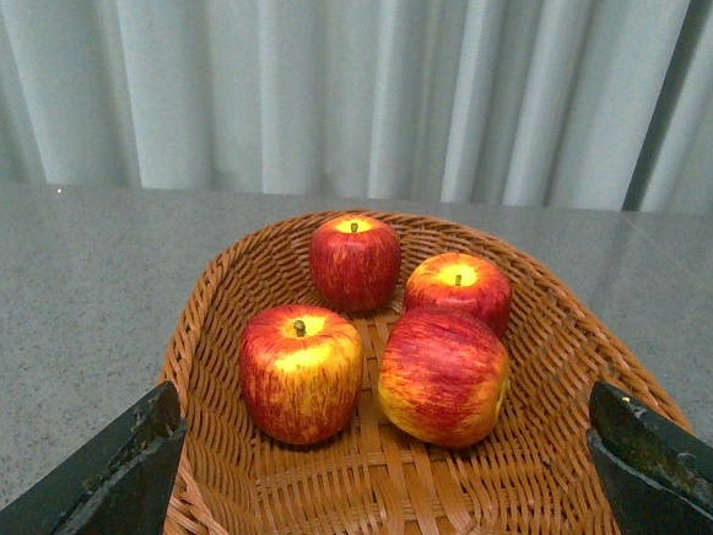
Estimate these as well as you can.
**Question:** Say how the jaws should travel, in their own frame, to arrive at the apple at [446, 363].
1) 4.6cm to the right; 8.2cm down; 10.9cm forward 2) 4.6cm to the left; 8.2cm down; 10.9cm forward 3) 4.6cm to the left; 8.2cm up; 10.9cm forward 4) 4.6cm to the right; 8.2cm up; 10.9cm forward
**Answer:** 1) 4.6cm to the right; 8.2cm down; 10.9cm forward

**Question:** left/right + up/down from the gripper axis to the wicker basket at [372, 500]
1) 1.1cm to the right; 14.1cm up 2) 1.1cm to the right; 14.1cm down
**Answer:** 2) 1.1cm to the right; 14.1cm down

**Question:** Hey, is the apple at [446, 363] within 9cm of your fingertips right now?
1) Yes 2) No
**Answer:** 2) No

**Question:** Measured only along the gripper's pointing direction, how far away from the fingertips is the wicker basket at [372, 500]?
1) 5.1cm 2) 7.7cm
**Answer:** 2) 7.7cm

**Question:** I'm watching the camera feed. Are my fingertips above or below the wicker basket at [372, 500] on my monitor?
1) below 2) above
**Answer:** 2) above

